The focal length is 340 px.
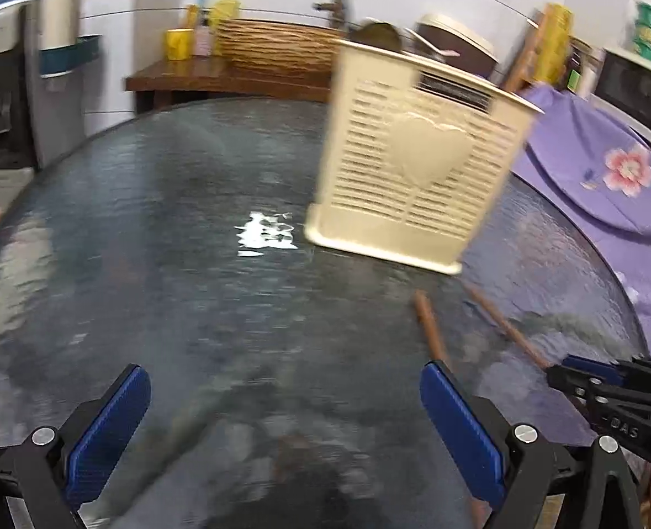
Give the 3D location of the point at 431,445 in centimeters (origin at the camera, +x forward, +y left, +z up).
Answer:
(16.2, -6.1, -9.9)

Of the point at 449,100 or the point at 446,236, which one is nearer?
the point at 449,100

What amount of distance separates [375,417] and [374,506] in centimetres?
5.1

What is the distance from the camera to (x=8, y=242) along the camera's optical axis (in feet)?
0.64

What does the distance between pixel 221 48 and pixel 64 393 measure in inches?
35.70

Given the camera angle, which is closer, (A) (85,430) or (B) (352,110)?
(A) (85,430)

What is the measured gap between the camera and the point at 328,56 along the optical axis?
2.441 ft

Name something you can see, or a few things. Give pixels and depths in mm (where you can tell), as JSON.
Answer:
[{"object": "water dispenser", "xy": [0, 89]}, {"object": "cream perforated utensil holder", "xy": [414, 183], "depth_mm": 228}, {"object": "wicker basket", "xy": [276, 45], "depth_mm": 677}]

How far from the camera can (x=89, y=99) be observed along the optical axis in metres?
0.71

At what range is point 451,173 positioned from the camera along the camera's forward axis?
218mm

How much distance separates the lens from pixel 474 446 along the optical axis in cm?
7.3

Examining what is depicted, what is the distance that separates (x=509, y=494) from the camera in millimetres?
49

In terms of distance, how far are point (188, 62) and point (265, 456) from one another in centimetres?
104.1

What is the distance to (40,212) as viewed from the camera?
0.758ft

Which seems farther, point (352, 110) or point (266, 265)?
point (266, 265)

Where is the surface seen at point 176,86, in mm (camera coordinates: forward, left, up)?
(688, 352, 439)

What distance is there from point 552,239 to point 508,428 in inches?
16.82

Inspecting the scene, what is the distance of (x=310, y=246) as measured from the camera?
0.27 metres
